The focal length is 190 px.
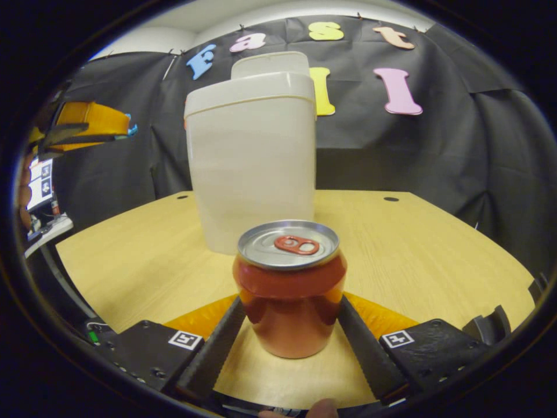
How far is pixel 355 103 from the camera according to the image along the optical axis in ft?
1.908

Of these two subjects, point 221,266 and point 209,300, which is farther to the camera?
point 221,266

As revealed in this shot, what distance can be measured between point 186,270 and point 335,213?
37.1 centimetres

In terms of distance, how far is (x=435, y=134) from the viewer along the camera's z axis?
49.2 centimetres

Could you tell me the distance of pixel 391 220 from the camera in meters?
0.377

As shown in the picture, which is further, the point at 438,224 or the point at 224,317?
the point at 438,224

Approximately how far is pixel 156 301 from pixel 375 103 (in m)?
0.901

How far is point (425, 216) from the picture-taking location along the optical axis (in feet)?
1.244

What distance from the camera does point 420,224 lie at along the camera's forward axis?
0.336 metres

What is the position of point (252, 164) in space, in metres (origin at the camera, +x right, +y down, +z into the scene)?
(-0.034, -0.067, 0.235)

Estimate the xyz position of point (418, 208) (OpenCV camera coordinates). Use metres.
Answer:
(0.430, -0.008, 0.450)

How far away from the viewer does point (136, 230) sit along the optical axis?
1.346 ft

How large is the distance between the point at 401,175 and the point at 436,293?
639 mm

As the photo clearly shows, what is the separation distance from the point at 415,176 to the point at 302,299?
2.581 ft

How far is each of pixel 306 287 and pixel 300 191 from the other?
0.181 m

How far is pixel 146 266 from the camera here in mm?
242

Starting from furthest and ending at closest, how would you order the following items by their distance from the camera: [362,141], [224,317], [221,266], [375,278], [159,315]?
1. [362,141]
2. [221,266]
3. [375,278]
4. [159,315]
5. [224,317]

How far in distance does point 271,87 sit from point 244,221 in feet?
0.714

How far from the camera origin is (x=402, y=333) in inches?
2.18

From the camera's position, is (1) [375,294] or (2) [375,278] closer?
(1) [375,294]

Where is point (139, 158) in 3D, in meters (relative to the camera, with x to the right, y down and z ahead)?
(-0.875, -0.367, 0.869)

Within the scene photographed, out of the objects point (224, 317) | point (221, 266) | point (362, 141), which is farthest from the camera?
point (362, 141)

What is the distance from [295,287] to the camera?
0.082 m
